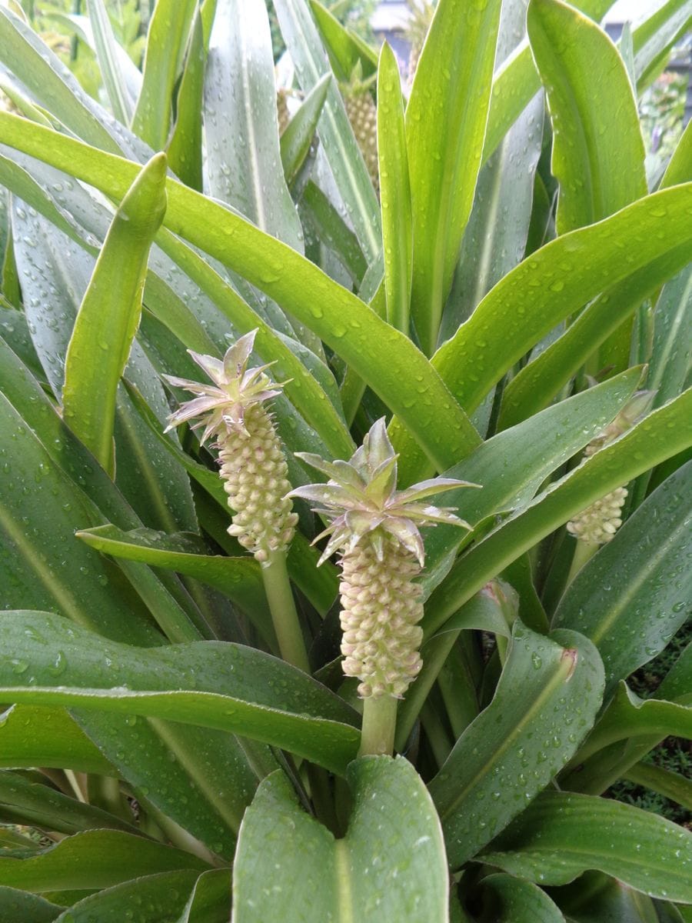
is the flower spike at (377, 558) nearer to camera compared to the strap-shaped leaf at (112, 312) Yes
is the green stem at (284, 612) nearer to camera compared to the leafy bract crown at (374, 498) No
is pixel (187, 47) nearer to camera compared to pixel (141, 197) No
